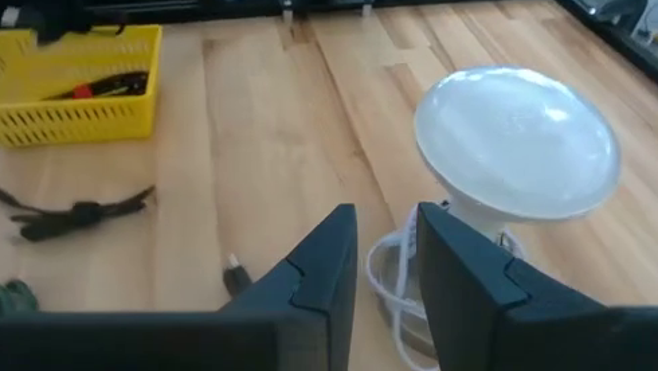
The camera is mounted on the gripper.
is the white lamp seen at (x=517, y=144) on the gripper's right side
[1] No
[2] Yes
[2]

Give the depth of the white lamp seen at (x=517, y=144) relative to the camera.
[1] 18.9 centimetres
[2] 11.4 centimetres
[1]

